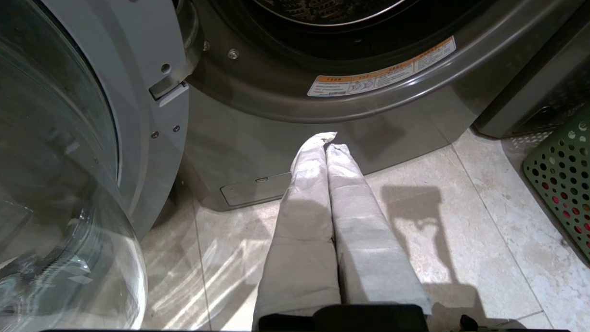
Input: what depth is pixel (496, 115) at
Output: 76.4 cm.
Input: If I'm looking through this camera, how far away is pixel (407, 234)?
Output: Around 72.9 cm.
Input: What's the depth to pixel (157, 166)?
Output: 30.9 cm, roughly.
